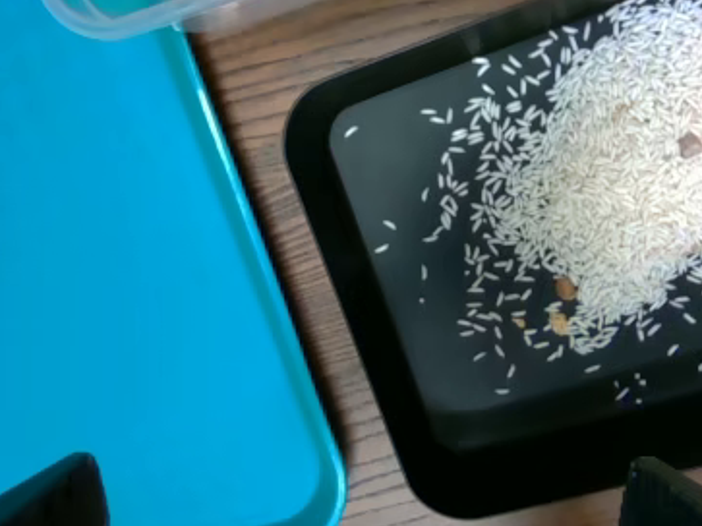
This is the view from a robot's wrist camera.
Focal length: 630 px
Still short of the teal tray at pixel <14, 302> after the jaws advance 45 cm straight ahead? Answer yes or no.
No

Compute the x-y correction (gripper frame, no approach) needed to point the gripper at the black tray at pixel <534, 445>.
Right: 7.9 cm, down: 12.5 cm

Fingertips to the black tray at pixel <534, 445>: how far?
21.4 cm

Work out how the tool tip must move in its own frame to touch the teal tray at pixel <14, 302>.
Left: 17.0 cm, down: 7.5 cm, forward: 19.7 cm

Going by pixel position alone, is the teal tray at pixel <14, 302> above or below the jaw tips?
Above

